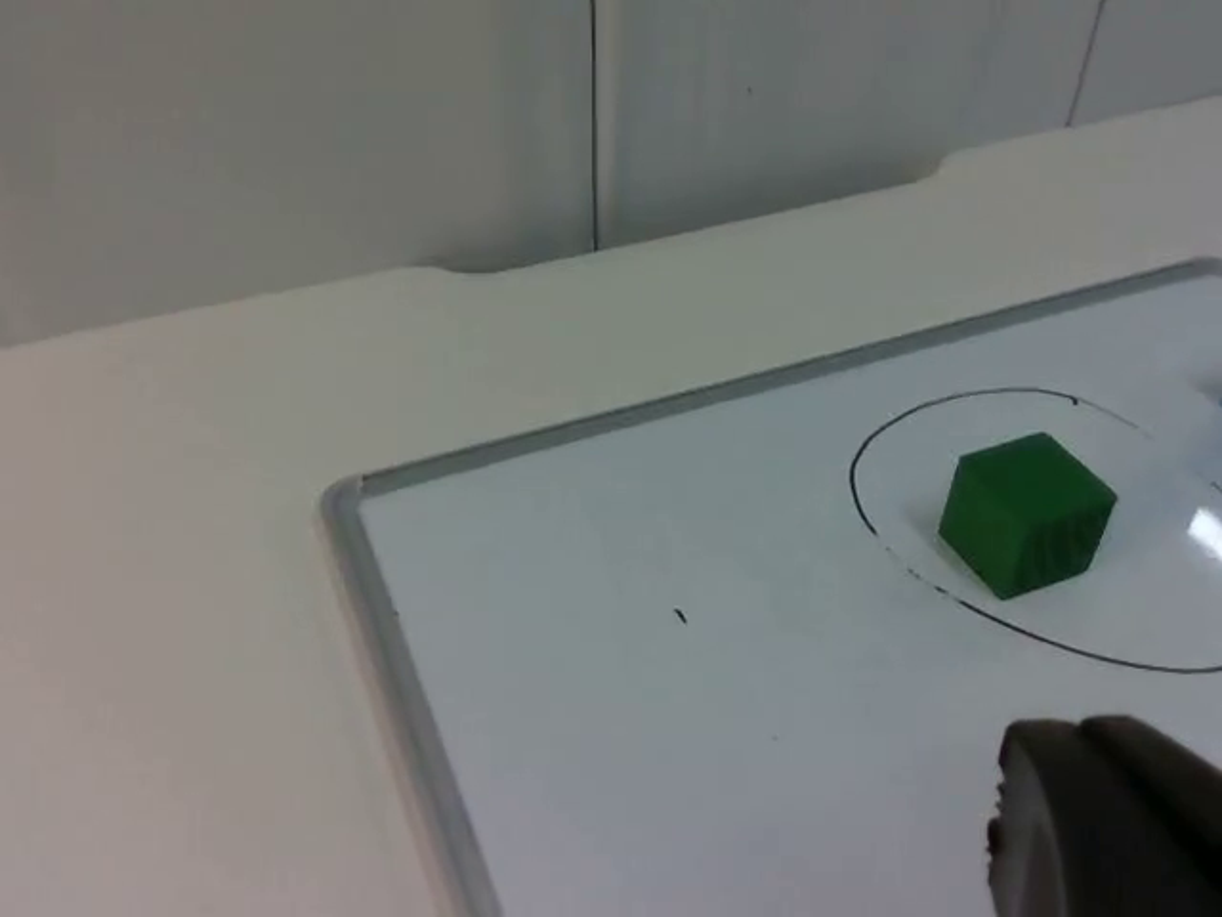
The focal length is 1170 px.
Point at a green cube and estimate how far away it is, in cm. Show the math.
Pixel: (1024, 516)
Opposite edges: (966, 455), (1081, 569)
Apparent size = sqrt((1081 - 966)^2 + (569 - 455)^2) = 162 px
True size ≈ 7.7 cm
Depth = focal length * true size / apparent size = 1170 * 7.7 / 162 = 55.6 cm
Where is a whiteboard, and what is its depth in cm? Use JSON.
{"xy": [701, 677], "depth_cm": 50.9}
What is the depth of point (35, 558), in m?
0.566
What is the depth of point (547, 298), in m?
0.743
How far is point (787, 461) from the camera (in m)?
0.618
